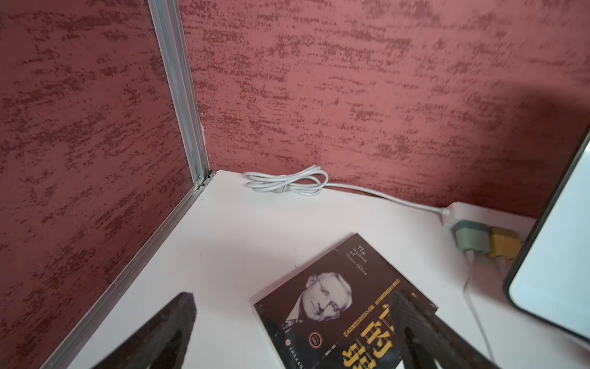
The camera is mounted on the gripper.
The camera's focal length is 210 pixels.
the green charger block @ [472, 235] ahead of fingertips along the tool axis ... 8.8 inches
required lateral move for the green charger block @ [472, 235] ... Right
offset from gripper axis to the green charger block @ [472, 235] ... Right 12.4 inches, down 6.1 inches
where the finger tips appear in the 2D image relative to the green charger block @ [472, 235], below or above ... Below
